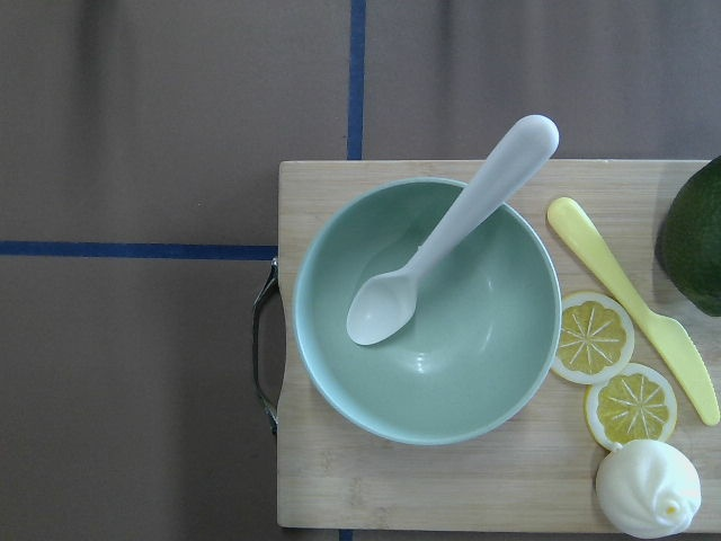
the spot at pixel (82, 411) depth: 0.358m
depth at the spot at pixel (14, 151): 0.360m
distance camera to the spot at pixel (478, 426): 0.263m
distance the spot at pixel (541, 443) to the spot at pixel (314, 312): 0.173m
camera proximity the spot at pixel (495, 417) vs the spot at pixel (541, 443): the spot at pixel (495, 417)
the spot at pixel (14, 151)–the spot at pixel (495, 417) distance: 0.359m
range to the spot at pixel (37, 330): 0.359m
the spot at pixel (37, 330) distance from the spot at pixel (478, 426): 0.301m
